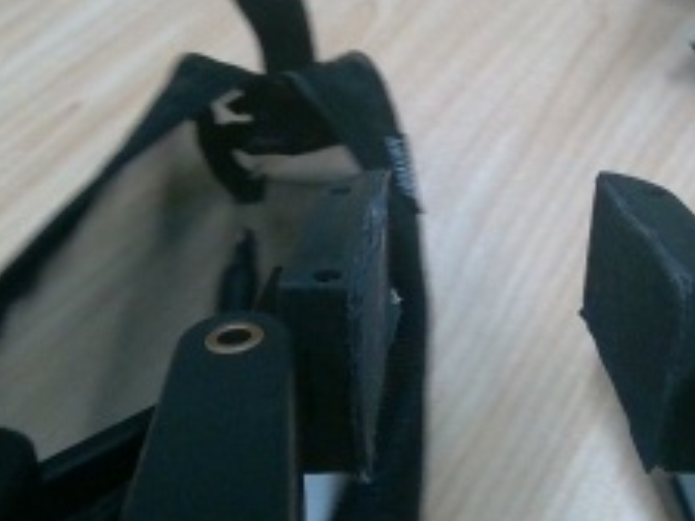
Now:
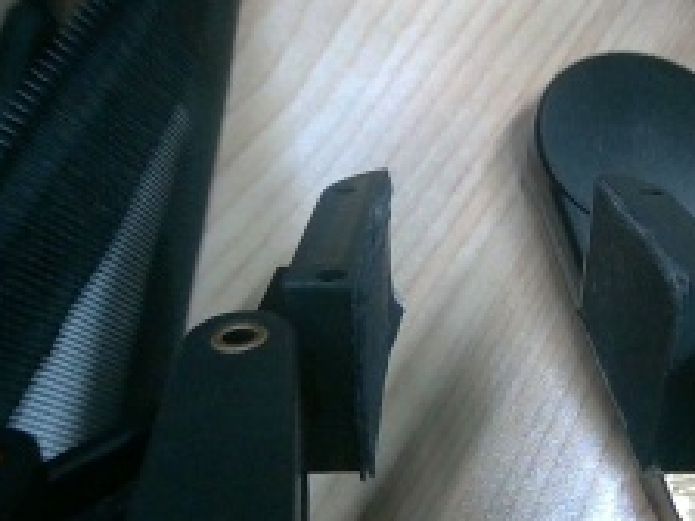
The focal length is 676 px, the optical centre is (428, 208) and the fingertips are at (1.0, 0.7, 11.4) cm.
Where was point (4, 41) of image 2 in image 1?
[224, 294]
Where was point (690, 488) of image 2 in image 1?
out of view
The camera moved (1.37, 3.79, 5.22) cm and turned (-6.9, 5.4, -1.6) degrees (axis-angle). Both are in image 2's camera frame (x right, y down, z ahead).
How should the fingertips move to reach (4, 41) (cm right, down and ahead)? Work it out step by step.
In image 1: (224, 294)
Lens distortion: small
With the camera's turn undone = (224, 294) rotated by (6.9, -5.4, 1.6) degrees = (153, 207)
Disparity in y = 207 − 41 = 166 px
Pixels from centre = 207 − 208 = -1 px
Depth = (focal length × move down − pixels from centre × move ahead) ÷ disparity = (676 × 3.79 − (-1) × 5.22) ÷ 166 = (2562.04 − (-5.22)) ÷ 166 = 2567.26 ÷ 166 = 15.5 cm
Right of the camera = (x − centre x) × depth ÷ focal length = (4 − 428) × 15.5 ÷ 676 = -9.7 cm
Down from the camera = (y − centre y) × depth ÷ focal length = (41 − 208) × 15.5 ÷ 676 = -3.8 cm
Offset = (right, down, depth) − fingertips = (-9.7, -3.8, 15.5) − (1.0, 0.7, 11.4) = (-10.7, -4.5, 4.1) cm
Between the fingers? no
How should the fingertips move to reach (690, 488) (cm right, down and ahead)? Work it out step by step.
In image 1: out of view, so can't triangulate
Depth by eye ≈ 11.9 cm
Right of the camera = (x − centre x) × depth ÷ focal length = (690 − 428) × 11.9 ÷ 676 = 4.6 cm
Down from the camera = (y − centre y) × depth ÷ focal length = (488 − 208) × 11.9 ÷ 676 = 4.9 cm
Offset = (right, down, depth) − fingertips = (4.6, 4.9, 11.9) − (1.0, 0.7, 11.4) = (3.6, 4.2, 0.5) cm
Between the fingers? no
